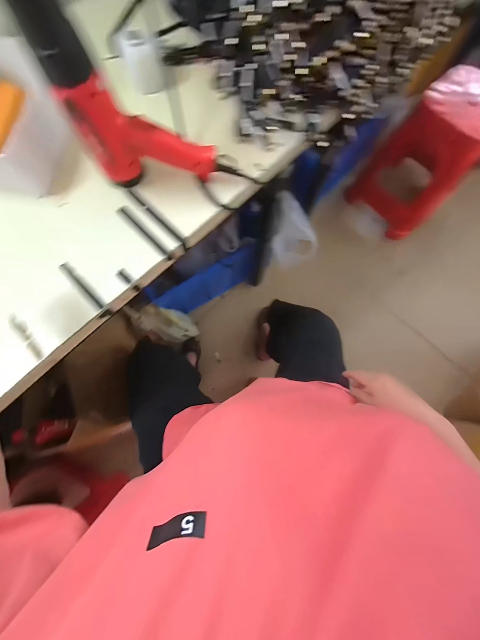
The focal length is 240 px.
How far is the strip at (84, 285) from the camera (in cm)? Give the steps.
Edge pixels: (62, 263), (103, 309)
True span ~ 9.4 cm
Apparent span = sqrt((103 - 62)**2 + (309 - 263)**2) = 62 px
Depth = focal length * true span / apparent span = 240 * 9.4 / 62 = 36.4 cm
